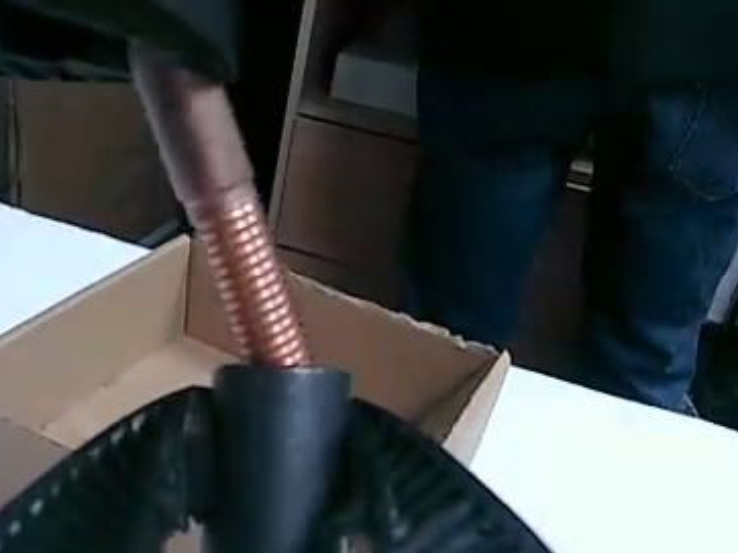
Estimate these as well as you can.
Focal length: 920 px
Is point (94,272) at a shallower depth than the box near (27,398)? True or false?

False.

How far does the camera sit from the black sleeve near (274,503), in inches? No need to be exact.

Roughly 5in.

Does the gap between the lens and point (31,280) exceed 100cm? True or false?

False.

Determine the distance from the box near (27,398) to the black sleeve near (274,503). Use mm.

Roughly 230mm.

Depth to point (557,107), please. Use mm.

Roughly 819mm.

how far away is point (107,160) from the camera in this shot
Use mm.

Roughly 1239mm.

